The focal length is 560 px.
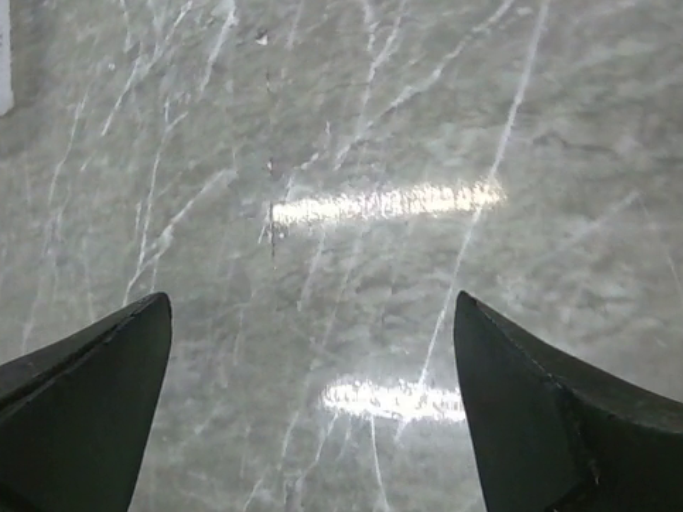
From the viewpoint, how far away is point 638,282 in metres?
0.325

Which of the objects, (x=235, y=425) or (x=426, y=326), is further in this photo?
(x=235, y=425)

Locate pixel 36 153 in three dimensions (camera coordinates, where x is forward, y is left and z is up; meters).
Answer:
(0.576, 0.324, 0.109)

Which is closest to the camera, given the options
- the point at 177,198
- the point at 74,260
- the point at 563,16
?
the point at 563,16

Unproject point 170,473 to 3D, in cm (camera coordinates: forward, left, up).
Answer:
(49.1, 15.1, -19.2)

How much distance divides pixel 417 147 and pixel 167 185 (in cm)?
23.4

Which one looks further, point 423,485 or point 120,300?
point 120,300

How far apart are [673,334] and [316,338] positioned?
233 millimetres

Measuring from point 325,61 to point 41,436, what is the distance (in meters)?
0.378

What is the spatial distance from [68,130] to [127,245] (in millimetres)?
145

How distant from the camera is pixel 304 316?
0.427m

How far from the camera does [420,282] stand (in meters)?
0.385

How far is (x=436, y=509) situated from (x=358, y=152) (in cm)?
25.4

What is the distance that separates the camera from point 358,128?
1.330 ft

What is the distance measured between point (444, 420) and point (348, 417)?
0.238 ft

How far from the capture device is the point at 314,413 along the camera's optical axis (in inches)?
16.70

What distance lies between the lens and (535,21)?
13.75 inches

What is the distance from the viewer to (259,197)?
0.446 metres

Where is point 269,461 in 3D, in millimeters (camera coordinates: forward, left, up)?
(443, 57, -163)

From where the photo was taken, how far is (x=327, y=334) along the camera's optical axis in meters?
0.418

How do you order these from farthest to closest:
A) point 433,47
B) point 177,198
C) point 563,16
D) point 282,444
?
point 177,198 > point 282,444 > point 433,47 > point 563,16

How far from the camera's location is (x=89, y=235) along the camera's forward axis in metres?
0.538
